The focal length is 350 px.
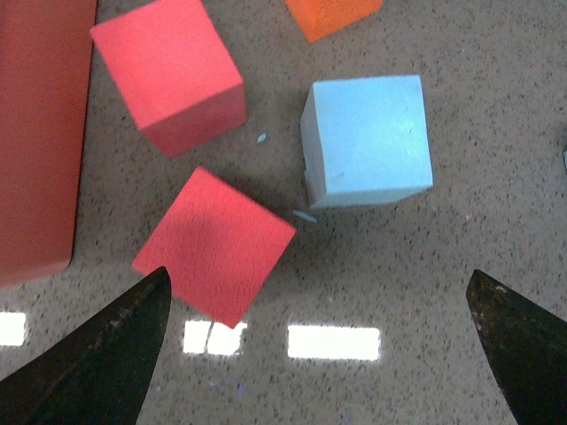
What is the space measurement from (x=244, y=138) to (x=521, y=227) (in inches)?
7.94

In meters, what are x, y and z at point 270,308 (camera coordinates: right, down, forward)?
(-0.008, 0.058, 0.226)

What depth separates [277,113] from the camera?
239 millimetres

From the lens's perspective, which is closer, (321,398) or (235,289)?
(235,289)

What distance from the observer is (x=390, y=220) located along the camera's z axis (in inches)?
9.41

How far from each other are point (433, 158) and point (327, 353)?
0.151m

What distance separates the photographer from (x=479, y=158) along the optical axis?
0.250m

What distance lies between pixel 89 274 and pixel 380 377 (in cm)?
19.6

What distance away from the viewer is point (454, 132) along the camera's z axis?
25.0cm

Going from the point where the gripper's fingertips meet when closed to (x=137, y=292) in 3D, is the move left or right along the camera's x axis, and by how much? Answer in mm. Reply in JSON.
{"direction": "left", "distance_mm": 45}

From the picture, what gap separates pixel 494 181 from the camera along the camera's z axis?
0.248 m

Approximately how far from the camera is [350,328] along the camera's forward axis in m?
0.229

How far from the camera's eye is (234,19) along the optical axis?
9.63 inches

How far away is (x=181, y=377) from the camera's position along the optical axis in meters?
0.217

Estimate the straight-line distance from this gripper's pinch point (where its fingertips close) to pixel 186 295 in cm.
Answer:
8.7

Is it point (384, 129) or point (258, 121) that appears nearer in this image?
point (384, 129)

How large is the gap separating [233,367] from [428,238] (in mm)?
153

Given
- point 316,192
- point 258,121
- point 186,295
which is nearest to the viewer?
point 186,295

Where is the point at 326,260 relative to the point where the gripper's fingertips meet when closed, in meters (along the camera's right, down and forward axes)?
(0.018, 0.010, 0.130)

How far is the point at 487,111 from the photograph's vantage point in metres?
0.255

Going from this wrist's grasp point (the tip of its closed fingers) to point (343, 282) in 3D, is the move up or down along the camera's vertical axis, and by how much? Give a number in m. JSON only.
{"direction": "down", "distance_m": 0.024}

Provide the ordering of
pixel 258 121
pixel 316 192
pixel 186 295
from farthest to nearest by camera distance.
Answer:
1. pixel 258 121
2. pixel 316 192
3. pixel 186 295

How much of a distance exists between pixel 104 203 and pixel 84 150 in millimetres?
37

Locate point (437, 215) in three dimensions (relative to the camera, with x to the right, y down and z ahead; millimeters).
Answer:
(106, -1, 242)

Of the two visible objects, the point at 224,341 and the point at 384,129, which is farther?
the point at 224,341

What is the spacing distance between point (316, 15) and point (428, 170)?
120 millimetres

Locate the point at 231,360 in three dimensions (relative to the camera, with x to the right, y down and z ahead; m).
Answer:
(-0.032, 0.090, 0.220)
